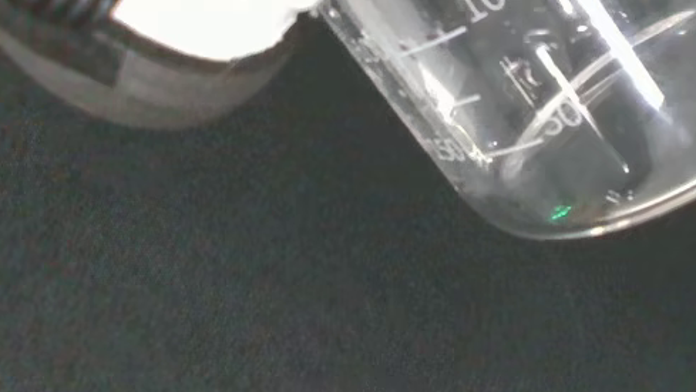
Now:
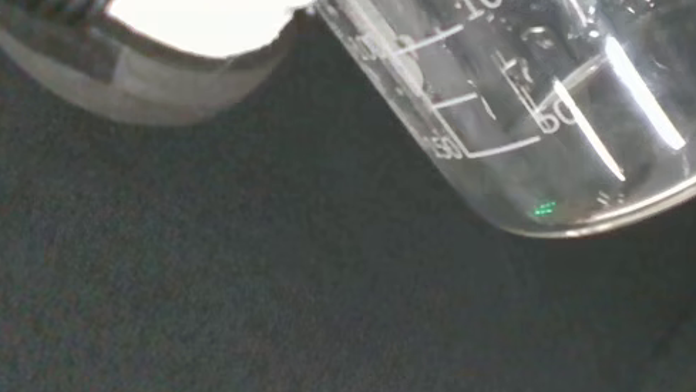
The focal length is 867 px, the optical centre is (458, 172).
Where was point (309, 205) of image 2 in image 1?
[347, 236]
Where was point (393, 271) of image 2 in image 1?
[442, 303]
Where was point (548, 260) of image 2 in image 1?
[613, 285]
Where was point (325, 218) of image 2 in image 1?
[364, 249]
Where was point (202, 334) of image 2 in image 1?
[242, 377]
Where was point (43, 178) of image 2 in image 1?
[69, 218]
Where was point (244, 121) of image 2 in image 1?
[273, 149]
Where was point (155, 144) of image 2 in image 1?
[183, 177]
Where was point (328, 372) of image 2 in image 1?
out of view
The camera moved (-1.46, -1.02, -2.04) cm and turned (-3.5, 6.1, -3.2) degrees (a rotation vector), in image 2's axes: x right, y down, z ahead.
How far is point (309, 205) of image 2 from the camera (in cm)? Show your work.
Same point in image 1: (347, 236)
Lens distortion: small
Without the rotation = (347, 236) rotated by (3.5, -6.1, 3.2) degrees = (250, 175)
Parallax in x = 250 - 309 = -59 px
Pixels from centre = 250 - 458 = -208 px
Depth = (focal length × move right - pixels from centre × move ahead) / parallax = (867 × (-1.46) - (-208) × (-2.04)) / (-59) = (-1265.82 - 424.32) / (-59) = -1690.14 / (-59) = 28.6 cm
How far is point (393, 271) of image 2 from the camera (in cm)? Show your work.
Same point in image 1: (442, 303)
Lens distortion: small
Without the rotation = (442, 303) rotated by (3.5, -6.1, 3.2) degrees = (344, 246)
Parallax in x = 344 - 393 = -49 px
Pixels from centre = 344 - 458 = -114 px
Depth = (focal length × move right - pixels from centre × move ahead) / parallax = (867 × (-1.46) - (-114) × (-2.04)) / (-49) = (-1265.82 - 232.56) / (-49) = -1498.38 / (-49) = 30.6 cm
